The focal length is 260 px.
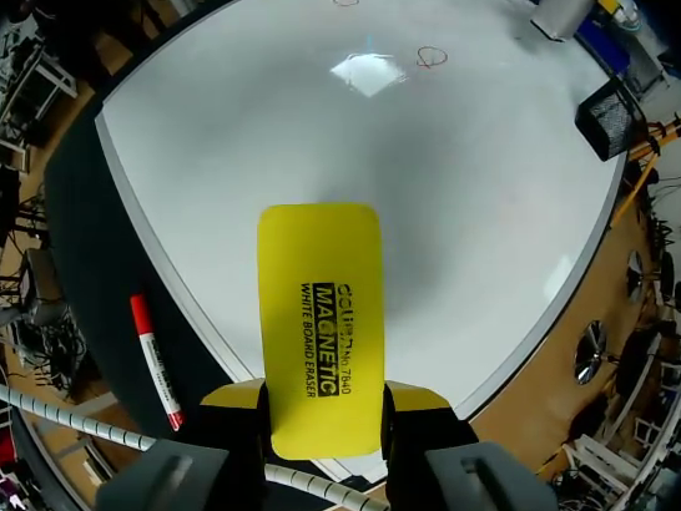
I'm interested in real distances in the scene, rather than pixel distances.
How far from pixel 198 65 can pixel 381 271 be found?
32.1cm

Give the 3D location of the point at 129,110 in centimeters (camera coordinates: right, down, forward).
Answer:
(-26.6, -19.4, 21.6)

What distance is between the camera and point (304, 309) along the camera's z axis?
0.089 metres

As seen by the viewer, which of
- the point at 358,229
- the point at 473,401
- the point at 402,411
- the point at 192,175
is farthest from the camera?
the point at 192,175

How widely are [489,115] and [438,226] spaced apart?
0.466 ft

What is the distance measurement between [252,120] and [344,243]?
0.182 m

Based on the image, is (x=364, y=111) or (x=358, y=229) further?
(x=364, y=111)

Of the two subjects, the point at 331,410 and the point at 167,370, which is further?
the point at 167,370

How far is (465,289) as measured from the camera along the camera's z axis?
0.191 m

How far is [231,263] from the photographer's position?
0.194m

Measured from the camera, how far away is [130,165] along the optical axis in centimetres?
20.6

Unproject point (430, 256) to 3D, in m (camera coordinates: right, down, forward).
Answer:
(0.069, 0.000, 0.194)

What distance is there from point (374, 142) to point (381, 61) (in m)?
0.107

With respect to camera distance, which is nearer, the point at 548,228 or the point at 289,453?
the point at 289,453

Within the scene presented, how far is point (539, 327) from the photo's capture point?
7.36 inches

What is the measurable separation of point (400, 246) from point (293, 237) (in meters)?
0.118

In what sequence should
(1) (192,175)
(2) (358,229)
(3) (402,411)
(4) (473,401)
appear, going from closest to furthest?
(3) (402,411), (2) (358,229), (4) (473,401), (1) (192,175)

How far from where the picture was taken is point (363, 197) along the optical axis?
19.9 cm

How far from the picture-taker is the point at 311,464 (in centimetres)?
17.6

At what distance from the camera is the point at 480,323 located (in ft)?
0.618

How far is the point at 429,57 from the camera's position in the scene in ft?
0.707

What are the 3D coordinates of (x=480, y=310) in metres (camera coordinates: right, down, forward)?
(0.115, 0.043, 0.189)

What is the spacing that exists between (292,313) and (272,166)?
15.2 centimetres
